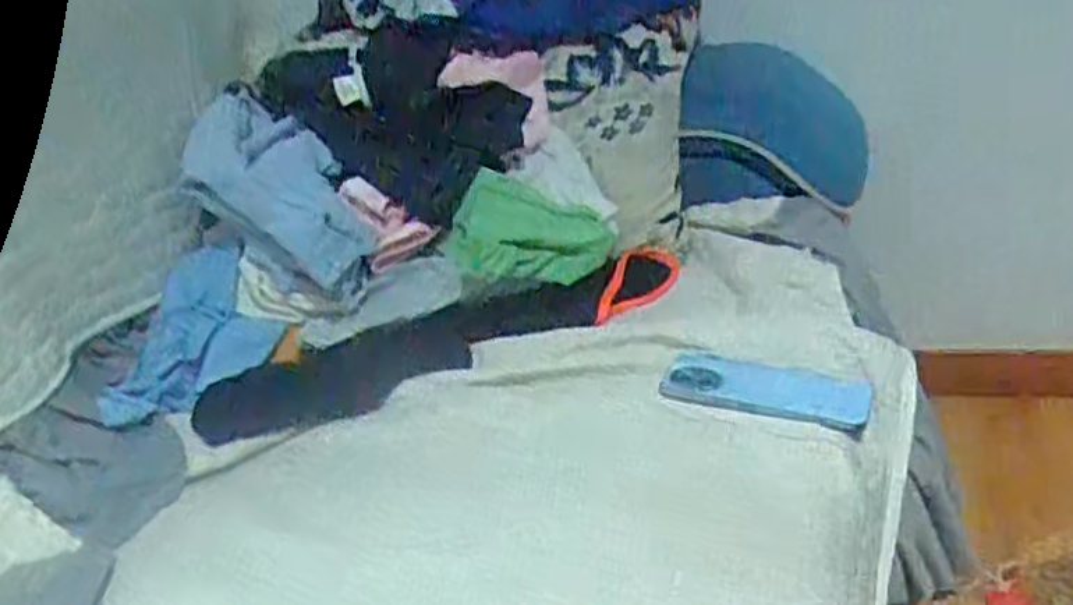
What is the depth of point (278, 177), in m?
0.96
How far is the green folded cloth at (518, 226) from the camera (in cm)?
96.2
